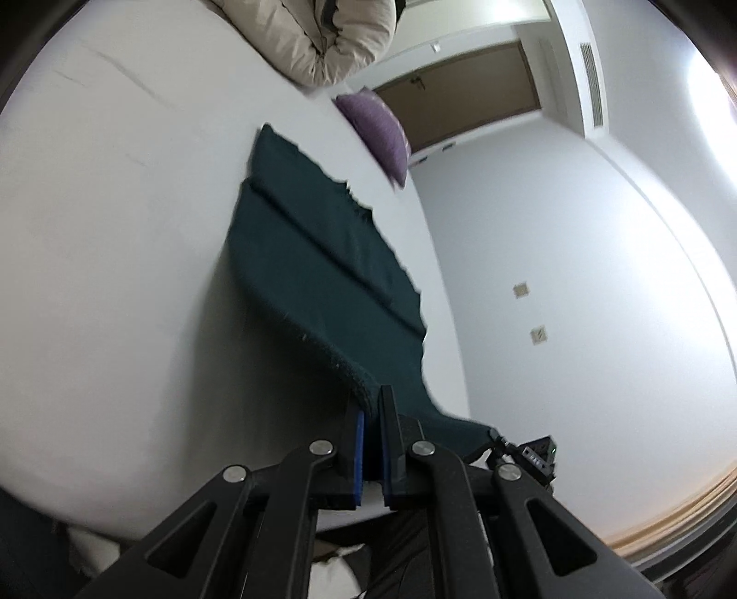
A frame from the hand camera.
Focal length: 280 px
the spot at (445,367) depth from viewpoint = 30 inches.
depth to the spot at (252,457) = 8 inches.
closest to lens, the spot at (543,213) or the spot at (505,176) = The spot at (543,213).
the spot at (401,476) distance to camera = 3 inches.
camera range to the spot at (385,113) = 33 inches.
